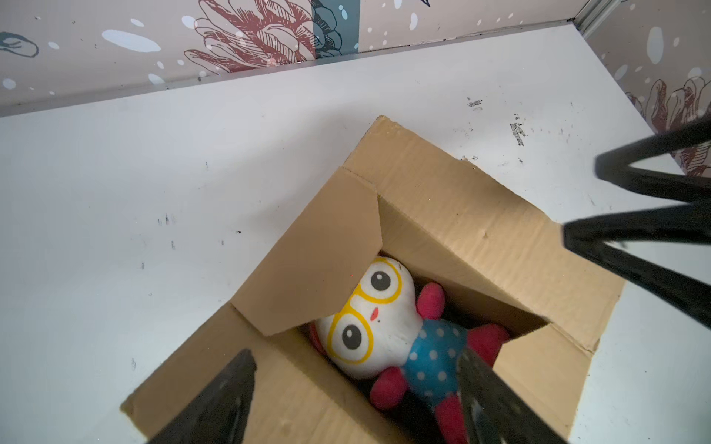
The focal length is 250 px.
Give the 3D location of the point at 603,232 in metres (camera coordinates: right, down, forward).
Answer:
(0.113, 0.007, 0.113)

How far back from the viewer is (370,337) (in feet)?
0.792

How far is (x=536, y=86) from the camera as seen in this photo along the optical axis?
1.631 feet

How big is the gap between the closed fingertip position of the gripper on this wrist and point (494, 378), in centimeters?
4.7

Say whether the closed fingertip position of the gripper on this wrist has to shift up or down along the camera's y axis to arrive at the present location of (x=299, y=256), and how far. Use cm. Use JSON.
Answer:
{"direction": "up", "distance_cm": 2.4}

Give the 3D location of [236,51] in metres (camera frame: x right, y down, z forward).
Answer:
(-0.206, -0.270, 0.437)

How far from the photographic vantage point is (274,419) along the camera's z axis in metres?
0.142

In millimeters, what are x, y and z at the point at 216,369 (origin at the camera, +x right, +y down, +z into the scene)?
(-80, 83, 145)

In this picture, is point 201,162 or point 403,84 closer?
point 201,162

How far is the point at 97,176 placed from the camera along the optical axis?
355mm

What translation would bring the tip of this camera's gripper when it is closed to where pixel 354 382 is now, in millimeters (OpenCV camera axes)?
(1, 113, 170)

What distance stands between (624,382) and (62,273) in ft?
2.439

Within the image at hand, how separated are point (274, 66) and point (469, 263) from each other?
47.9 cm

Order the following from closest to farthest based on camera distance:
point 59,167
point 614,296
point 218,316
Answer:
point 218,316
point 614,296
point 59,167

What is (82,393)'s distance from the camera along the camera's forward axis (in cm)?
27.6

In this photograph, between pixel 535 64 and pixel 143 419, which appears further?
pixel 535 64

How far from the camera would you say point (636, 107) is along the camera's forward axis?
0.560m

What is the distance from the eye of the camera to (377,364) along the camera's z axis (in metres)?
0.245

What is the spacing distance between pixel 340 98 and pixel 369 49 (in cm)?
15.2

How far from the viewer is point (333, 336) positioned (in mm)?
250

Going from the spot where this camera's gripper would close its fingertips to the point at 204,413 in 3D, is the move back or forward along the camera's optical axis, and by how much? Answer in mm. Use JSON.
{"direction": "back", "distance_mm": 30}

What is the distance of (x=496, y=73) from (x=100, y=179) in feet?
2.285

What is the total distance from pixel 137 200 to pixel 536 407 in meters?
0.483

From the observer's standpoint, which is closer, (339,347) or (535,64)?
(339,347)

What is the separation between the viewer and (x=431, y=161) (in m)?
0.214

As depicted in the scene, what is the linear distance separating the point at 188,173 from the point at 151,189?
0.052 m

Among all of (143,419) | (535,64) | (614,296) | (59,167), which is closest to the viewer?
(143,419)
